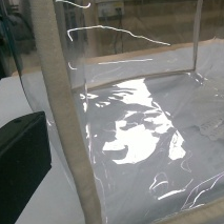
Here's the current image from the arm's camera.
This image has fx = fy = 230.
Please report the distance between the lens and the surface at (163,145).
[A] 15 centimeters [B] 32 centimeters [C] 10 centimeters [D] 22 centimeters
D

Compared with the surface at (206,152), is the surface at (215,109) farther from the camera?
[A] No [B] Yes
B

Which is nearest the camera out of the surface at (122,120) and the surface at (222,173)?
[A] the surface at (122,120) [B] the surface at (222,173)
B

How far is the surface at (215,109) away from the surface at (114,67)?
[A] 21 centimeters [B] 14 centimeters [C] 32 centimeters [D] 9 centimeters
A

